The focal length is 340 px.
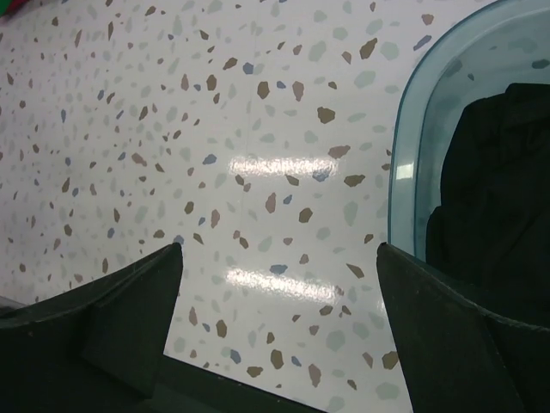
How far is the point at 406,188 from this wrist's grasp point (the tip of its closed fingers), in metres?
0.105

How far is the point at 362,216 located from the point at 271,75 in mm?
173

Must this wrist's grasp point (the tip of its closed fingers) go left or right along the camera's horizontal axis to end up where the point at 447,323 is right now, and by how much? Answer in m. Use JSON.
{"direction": "right", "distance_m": 0.044}

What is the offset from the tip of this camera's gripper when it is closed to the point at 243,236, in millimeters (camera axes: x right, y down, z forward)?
(-39, 8, 207)

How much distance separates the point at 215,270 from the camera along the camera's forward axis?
37.1cm

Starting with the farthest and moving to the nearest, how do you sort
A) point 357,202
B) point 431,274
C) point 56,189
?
1. point 56,189
2. point 357,202
3. point 431,274

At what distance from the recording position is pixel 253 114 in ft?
1.169

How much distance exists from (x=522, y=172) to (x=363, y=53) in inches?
6.66

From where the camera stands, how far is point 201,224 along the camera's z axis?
1.252 ft

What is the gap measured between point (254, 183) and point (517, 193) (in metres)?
0.227

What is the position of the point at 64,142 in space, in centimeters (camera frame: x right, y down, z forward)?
(-32.8, -10.5, 50.6)

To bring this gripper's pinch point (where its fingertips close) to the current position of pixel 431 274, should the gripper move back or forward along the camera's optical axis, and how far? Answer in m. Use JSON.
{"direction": "back", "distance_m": 0.045}

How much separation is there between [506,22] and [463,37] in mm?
22

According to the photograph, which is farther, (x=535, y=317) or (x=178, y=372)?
(x=178, y=372)

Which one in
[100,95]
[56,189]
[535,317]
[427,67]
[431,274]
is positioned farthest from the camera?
[56,189]

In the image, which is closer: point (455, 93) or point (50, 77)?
point (455, 93)

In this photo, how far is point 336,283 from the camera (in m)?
0.309

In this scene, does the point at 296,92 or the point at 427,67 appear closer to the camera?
the point at 427,67

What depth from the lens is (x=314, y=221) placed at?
1.055ft

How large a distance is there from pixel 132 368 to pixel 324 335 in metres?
0.238

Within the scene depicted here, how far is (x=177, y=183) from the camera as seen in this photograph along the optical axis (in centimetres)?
40.1

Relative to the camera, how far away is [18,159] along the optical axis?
563 mm

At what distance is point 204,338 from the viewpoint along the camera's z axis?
0.374 metres

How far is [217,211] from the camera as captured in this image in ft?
1.221

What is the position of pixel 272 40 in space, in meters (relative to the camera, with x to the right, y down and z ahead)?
(-0.009, -0.177, 0.349)

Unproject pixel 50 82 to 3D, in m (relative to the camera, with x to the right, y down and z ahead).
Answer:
(-0.368, -0.205, 0.530)

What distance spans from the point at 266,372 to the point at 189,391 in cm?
10.7
